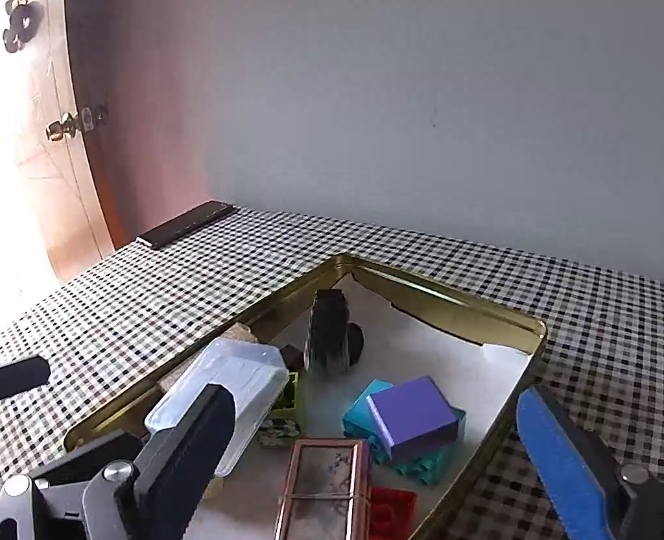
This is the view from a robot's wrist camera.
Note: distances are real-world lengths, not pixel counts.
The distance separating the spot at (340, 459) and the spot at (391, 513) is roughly 38 millimeters.
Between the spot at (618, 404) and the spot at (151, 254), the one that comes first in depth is the spot at (618, 404).
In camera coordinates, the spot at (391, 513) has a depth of 170 millimeters.
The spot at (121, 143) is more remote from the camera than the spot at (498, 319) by 586 millimeters.
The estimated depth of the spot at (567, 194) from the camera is 379 millimeters.
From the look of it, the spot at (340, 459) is 182 millimeters from the camera.
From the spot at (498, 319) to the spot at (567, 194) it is 210 millimeters.
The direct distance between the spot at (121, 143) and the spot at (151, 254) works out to 506 millimeters.
